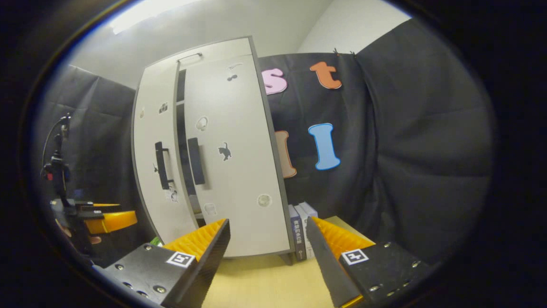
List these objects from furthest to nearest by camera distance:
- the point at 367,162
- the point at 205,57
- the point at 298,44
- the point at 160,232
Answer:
the point at 298,44
the point at 367,162
the point at 205,57
the point at 160,232

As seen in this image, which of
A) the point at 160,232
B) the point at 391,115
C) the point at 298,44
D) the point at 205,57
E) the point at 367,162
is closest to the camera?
the point at 160,232

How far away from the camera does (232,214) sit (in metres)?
0.421

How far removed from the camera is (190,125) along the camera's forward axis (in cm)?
42.0

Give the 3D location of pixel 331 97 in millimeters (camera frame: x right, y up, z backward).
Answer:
(392, 435, -906)

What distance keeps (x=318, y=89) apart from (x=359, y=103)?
306mm

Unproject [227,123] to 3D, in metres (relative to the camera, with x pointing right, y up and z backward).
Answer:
(-0.139, 0.106, -0.432)

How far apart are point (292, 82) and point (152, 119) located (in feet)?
2.845

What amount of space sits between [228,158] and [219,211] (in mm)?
192

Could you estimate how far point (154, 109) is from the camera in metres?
0.382

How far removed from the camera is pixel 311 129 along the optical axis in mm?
921

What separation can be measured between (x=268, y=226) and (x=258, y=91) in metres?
0.492

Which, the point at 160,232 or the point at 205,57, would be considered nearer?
the point at 160,232

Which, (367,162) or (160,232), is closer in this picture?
(160,232)

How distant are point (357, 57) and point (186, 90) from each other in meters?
1.246

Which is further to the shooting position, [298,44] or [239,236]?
[298,44]

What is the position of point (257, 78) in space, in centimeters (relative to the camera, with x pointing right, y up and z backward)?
(-5.1, 28.9, -45.2)

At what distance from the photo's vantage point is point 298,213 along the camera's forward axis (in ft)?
1.784

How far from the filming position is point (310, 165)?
3.047 ft

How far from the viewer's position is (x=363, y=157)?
2.979 ft

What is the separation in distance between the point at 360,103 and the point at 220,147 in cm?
95.8

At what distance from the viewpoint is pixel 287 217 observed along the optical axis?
44.5 centimetres

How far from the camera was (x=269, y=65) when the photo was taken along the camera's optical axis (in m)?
0.930
